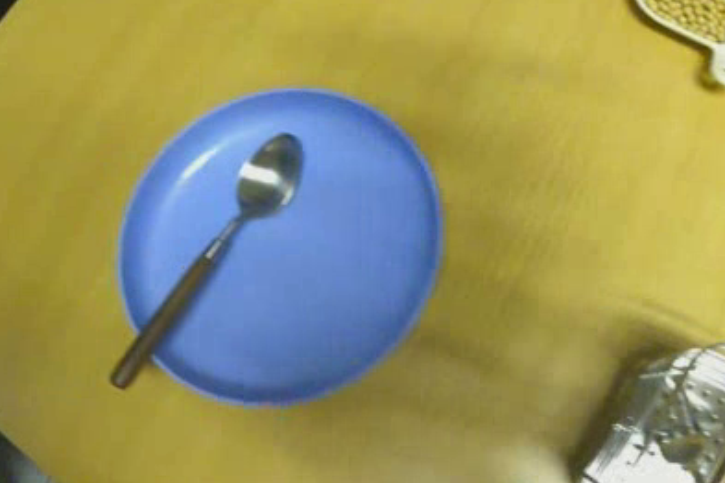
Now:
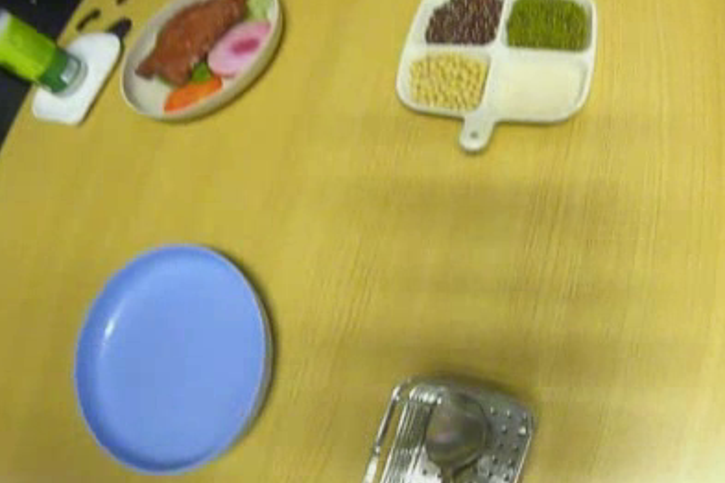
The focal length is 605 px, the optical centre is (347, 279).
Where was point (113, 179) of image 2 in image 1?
[217, 4]
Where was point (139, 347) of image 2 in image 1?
[217, 216]
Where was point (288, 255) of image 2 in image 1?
[466, 141]
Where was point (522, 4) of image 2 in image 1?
out of view
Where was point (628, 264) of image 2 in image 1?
out of view
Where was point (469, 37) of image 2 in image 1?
out of view
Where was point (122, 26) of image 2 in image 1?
out of view
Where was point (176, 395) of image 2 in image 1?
[261, 290]
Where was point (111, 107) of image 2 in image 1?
out of view
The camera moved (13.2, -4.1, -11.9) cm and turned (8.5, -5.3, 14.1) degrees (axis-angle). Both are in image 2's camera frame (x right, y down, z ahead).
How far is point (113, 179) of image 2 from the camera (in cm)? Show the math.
In image 1: (217, 4)
Lens distortion: too large to triangulate
Depth ≈ 59.7 cm
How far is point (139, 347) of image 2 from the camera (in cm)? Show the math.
In image 1: (217, 216)
Lens distortion: too large to triangulate
Depth ≈ 50.2 cm
